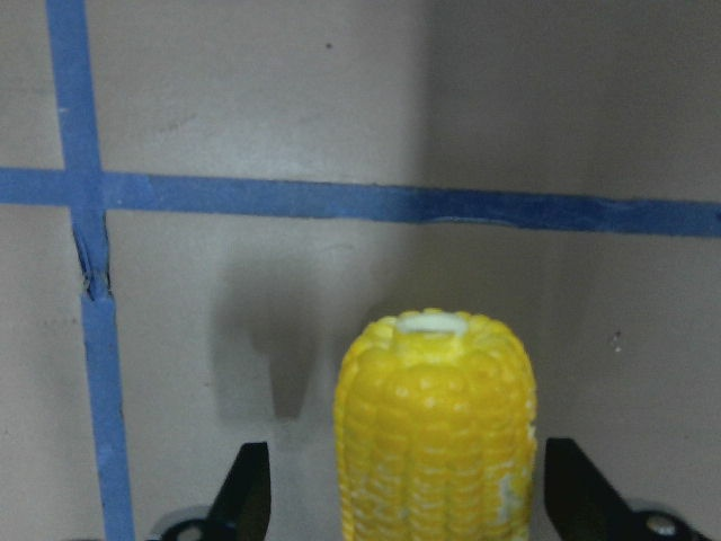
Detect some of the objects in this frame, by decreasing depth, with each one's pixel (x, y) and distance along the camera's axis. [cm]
1. blue tape: [126, 192], 14.2 cm
2. blue tape: [17, 186], 14.1 cm
3. blue tape: [81, 183], 14.1 cm

